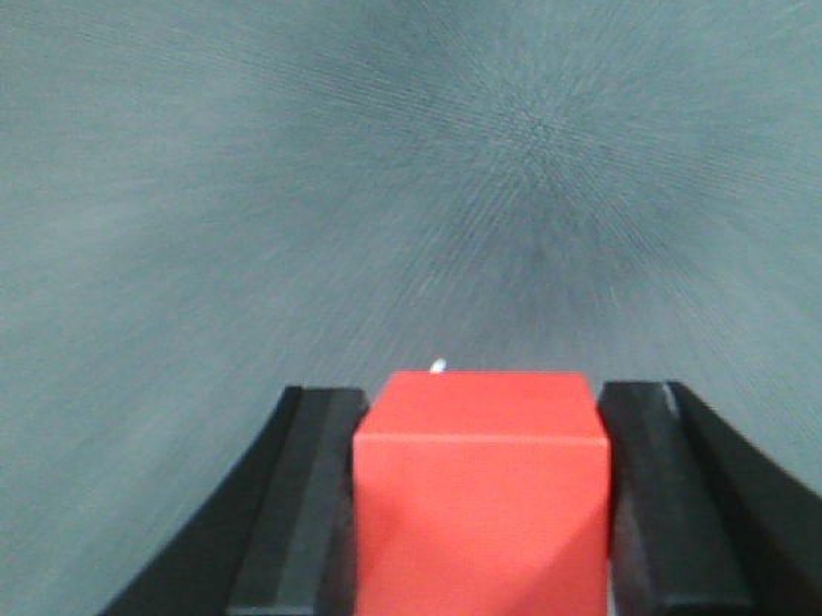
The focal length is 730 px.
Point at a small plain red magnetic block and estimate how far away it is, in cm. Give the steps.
Position in the image: (482, 468)
Edges: (355, 493), (609, 493)
Size in the image = 609 - 355 = 254 px
Actual size ≈ 3.3 cm
Depth = focal length * actual size / size in the image = 730 * 3.3 / 254 = 9.5 cm
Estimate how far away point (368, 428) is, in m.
0.100
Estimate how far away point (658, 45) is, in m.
0.199
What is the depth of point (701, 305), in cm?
19.3
